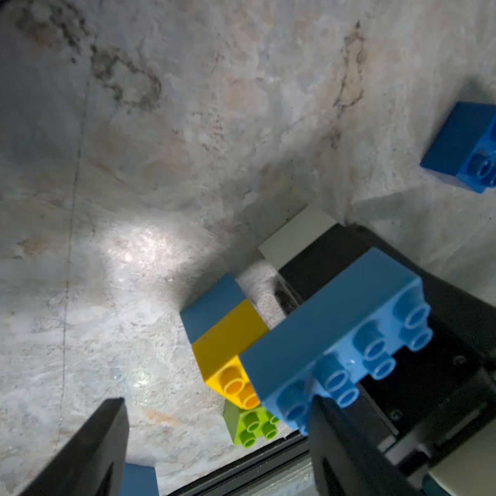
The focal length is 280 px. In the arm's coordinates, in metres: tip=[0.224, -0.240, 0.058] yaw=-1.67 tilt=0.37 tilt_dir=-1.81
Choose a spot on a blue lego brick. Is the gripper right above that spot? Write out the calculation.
Blue lego brick: at (481, 135)
Going straight down, the gripper lands at: (198, 361)
Offset right in the picture ≈ 0.143 m
Offset up in the picture ≈ 0.071 m
Picture right, in the arm's axes = (cos(yaw), sin(yaw)) = (cos(-1.67), sin(-1.67)) = (-0.099, -0.995)
Picture up, in the arm's axes = (-sin(yaw), cos(yaw)) = (0.995, -0.099)
Move = offset right · picture right + offset up · picture up = 0.143 · (-0.099, -0.995) + 0.071 · (0.995, -0.099) = (0.056, -0.149) m
New position = tip + move = (0.224, -0.240) + (0.056, -0.149) = (0.280, -0.389) m
Length of the move = √(0.056² + (-0.149)²) = 0.159 m
Lined up (within 0.02 m)? 0.159 ≥ 0.02, so no
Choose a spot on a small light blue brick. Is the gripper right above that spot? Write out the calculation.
Small light blue brick: at (225, 295)
Going straight down, the gripper lands at: (198, 361)
Offset right in the picture ≈ 0.019 m
Offset up in the picture ≈ 0.013 m
Picture right, in the arm's axes = (cos(yaw), sin(yaw)) = (cos(-1.67), sin(-1.67)) = (-0.099, -0.995)
Picture up, in the arm's axes = (-sin(yaw), cos(yaw)) = (0.995, -0.099)
Move = offset right · picture right + offset up · picture up = 0.019 · (-0.099, -0.995) + 0.013 · (0.995, -0.099) = (0.011, -0.020) m
New position = tip + move = (0.224, -0.240) + (0.011, -0.020) = (0.235, -0.260) m
Length of the move = √(0.011² + (-0.020)²) = 0.023 m
Lined up (within 0.02 m)? 0.023 ≥ 0.02, so no
